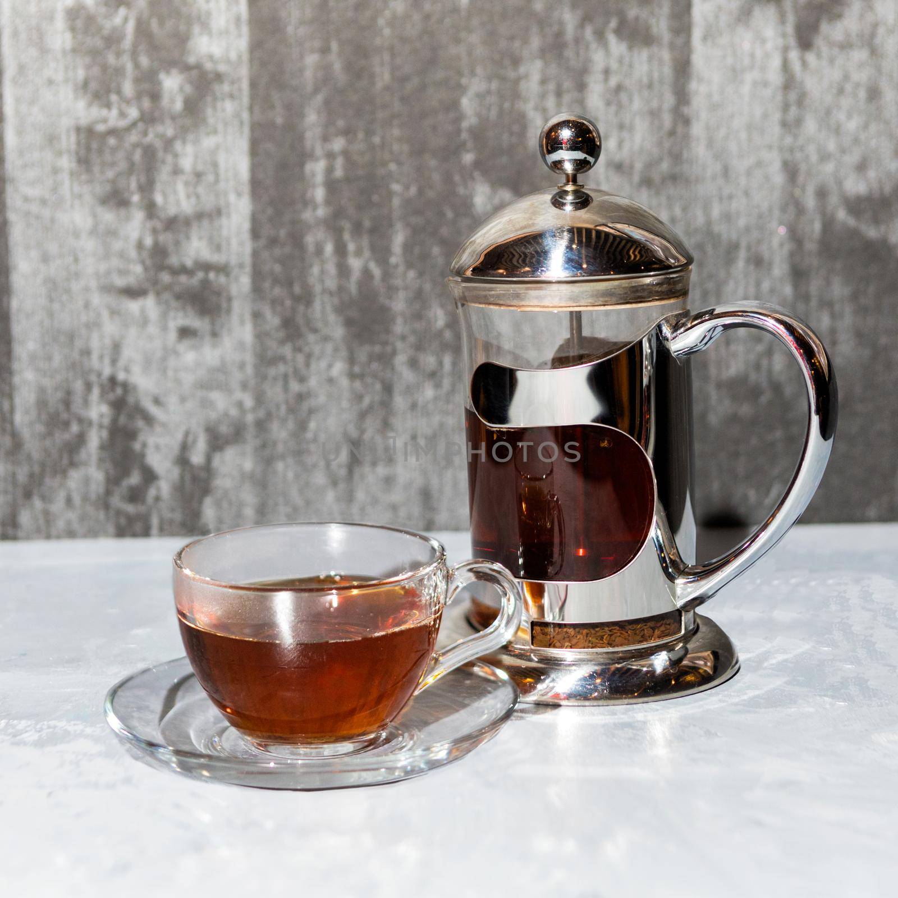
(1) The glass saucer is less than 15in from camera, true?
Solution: no
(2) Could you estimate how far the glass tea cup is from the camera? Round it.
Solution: about 23in
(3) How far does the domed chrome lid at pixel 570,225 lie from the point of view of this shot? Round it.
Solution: about 25in
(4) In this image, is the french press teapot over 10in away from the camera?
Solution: yes
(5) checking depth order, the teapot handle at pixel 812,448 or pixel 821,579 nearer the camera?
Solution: the teapot handle at pixel 812,448
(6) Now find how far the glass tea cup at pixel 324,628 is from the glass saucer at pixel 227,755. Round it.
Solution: about 2in
